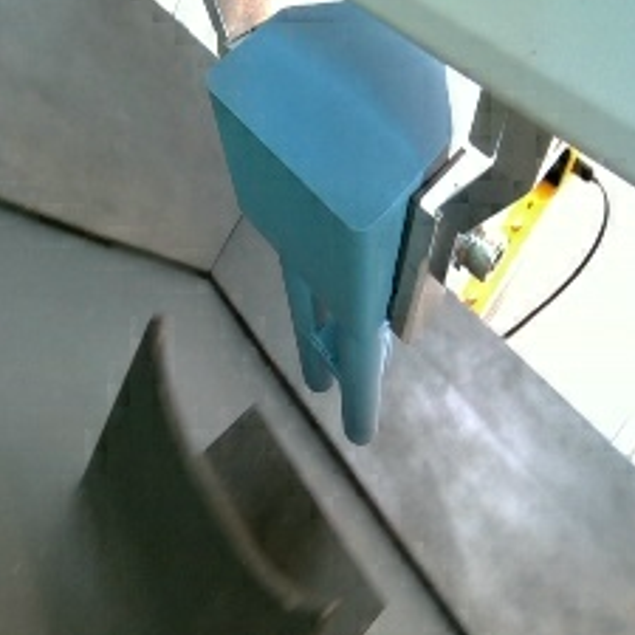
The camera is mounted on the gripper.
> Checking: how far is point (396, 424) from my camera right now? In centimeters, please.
Point (396, 424) sits about 40.5 centimeters away.
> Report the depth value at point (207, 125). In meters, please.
Somewhere near 0.501 meters.
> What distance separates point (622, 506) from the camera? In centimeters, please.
Its depth is about 37.3 centimeters.
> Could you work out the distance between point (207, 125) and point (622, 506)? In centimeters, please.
Straight line: 49.0 centimeters.
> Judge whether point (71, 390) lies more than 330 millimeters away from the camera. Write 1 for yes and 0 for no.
0
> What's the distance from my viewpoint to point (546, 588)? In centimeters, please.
Somewhere near 33.9 centimeters.
